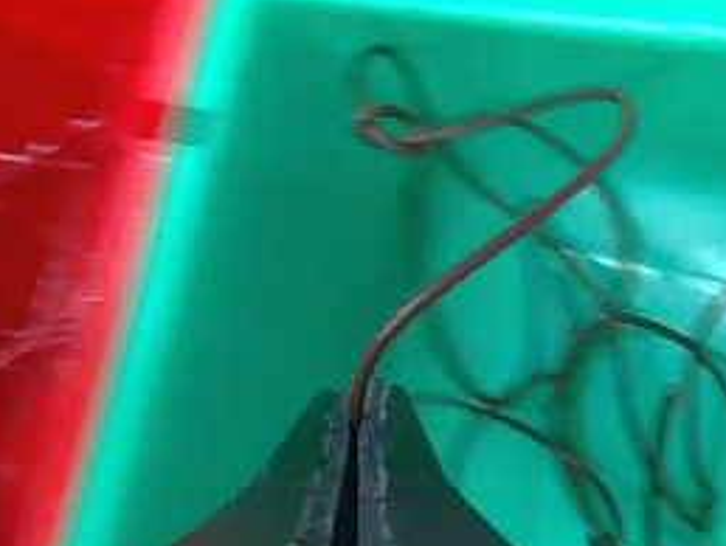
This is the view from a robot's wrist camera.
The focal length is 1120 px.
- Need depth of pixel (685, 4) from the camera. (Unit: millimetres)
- Roughly 159 mm from the viewpoint.
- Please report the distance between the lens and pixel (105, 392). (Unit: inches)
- Estimated at 8.1 in.
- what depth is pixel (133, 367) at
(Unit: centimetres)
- About 20.3 cm.
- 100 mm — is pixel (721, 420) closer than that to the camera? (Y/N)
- N
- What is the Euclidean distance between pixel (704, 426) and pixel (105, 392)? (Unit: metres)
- The distance is about 0.115 m.
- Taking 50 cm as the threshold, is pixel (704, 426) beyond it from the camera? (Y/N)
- N
